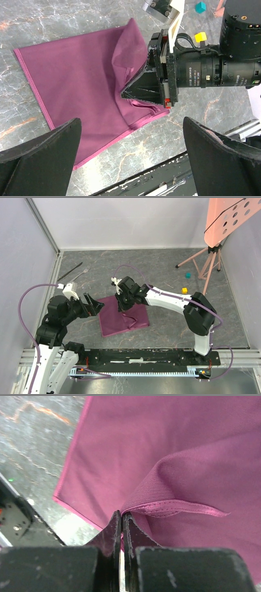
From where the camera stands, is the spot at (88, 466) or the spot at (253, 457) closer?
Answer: the spot at (253, 457)
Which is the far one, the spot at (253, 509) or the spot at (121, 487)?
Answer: the spot at (121, 487)
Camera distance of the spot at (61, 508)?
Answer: 11.1 inches
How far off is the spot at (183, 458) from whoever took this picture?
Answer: 6.7 inches
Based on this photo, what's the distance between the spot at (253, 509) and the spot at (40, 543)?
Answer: 13.1 inches
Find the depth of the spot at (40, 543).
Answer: 12.7 inches
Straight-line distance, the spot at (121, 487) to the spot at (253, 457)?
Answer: 5.6 inches
